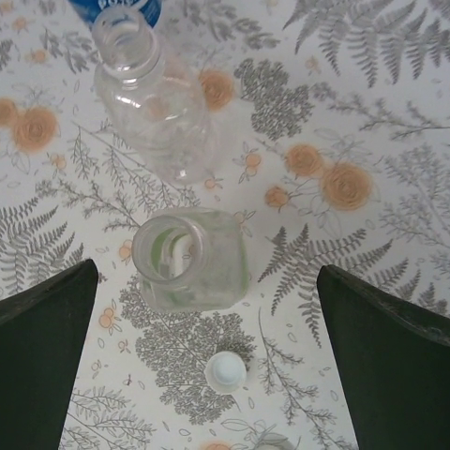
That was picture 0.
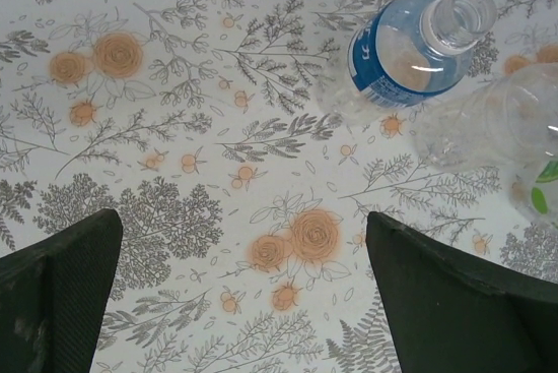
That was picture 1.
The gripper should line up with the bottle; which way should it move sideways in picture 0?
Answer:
Left.
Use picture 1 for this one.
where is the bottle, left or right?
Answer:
Right.
